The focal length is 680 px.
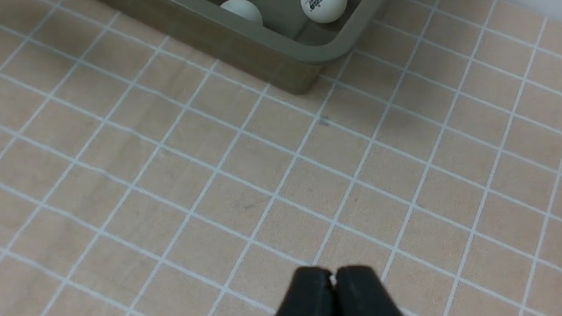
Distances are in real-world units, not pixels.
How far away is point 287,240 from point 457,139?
0.534 ft

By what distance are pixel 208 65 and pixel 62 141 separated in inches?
5.07

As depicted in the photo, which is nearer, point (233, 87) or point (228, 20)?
point (228, 20)

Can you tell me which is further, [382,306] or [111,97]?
[111,97]

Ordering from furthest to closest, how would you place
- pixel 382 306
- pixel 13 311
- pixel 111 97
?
1. pixel 111 97
2. pixel 13 311
3. pixel 382 306

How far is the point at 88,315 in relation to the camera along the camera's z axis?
454 mm

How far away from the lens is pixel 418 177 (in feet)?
1.710

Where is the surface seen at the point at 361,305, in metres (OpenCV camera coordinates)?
(0.012, 0.021, 0.098)

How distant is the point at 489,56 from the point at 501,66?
0.014 m

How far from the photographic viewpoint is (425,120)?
54.8cm

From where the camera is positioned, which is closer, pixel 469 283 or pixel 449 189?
pixel 469 283

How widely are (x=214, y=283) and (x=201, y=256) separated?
0.071 ft

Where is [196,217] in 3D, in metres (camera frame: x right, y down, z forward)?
(-0.060, 0.042, 0.493)

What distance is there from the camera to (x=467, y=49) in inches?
23.18

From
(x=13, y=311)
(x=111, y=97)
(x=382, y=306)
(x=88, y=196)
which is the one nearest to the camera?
(x=382, y=306)

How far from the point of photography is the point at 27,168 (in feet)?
1.656

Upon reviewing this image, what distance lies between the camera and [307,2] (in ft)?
1.862

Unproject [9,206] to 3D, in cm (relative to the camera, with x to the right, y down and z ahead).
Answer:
(-18.9, 3.4, 49.0)

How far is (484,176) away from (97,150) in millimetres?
295

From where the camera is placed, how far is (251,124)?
0.536 meters

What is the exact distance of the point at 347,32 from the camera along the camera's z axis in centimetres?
47.1

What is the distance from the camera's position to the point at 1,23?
0.570 m

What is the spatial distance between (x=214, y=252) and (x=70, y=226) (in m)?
0.101
